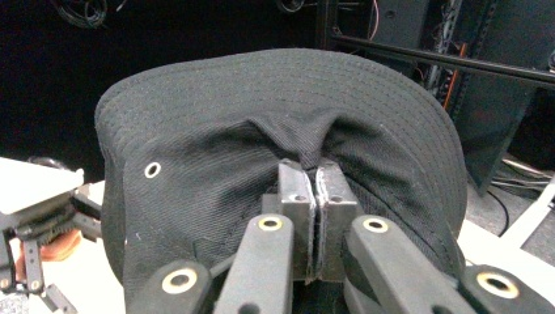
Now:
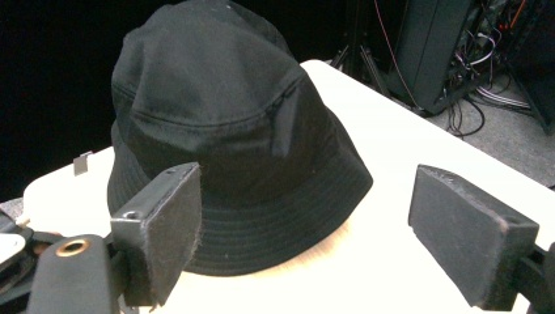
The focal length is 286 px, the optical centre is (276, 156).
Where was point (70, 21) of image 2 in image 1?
[80, 83]
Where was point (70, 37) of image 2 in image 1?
[77, 96]
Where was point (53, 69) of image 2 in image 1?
[55, 121]
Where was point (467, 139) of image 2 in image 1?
hidden
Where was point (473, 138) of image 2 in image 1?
hidden
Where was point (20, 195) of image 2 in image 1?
out of view
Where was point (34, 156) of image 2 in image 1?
hidden
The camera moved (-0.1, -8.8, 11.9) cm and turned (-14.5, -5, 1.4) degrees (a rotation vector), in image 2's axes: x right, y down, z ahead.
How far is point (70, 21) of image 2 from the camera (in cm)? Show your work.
In image 1: (80, 83)
Lens distortion: small
Corrected for the turn = (80, 83) rotated by (14.5, 5, -1.4) degrees = (95, 11)
Shift in x = 95 − 70 = 25 px
Pixels from centre = 95 − 276 = -181 px
Depth = (focal length × move right − pixels from centre × move ahead) / shift = (286 × (-0.1) − (-181) × 11.9) / 25 = (-28.6 − (-2153.9)) / 25 = 2125.3 / 25 = 85.0 cm
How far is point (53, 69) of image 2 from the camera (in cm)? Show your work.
In image 1: (55, 121)
Lens distortion: small
Corrected for the turn = (55, 121) rotated by (14.5, 5, -1.4) degrees = (79, 54)
Shift in x = 79 − 53 = 26 px
Pixels from centre = 79 − 276 = -197 px
Depth = (focal length × move right − pixels from centre × move ahead) / shift = (286 × (-0.1) − (-197) × 11.9) / 26 = (-28.6 − (-2344.3)) / 26 = 2315.7 / 26 = 89.1 cm
